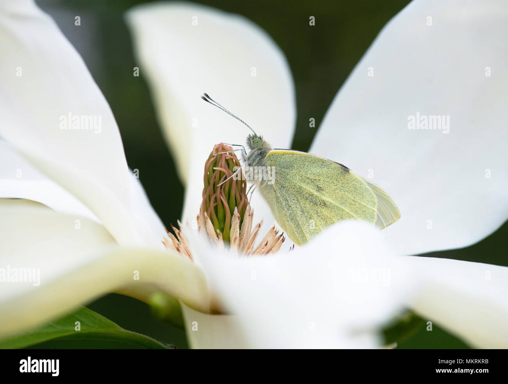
**Question:** So how far away from us is the spot at (1, 253) in this picture in mm? A rough figure will do.
**Answer:** The camera is 114 millimeters from the spot at (1, 253).

**Question:** is the camera less than 70 millimeters away from the green pistil cone
Return a boolean.
**Answer:** false

**Question:** camera to the butterfly body at (311, 189) distance pls
Give it in mm. A rough figure will do.
**Answer:** 142 millimeters or so.

**Question:** camera to the spot at (135, 101) distance pls
Give it in mm. A rough figure will do.
**Answer:** Around 203 millimeters.

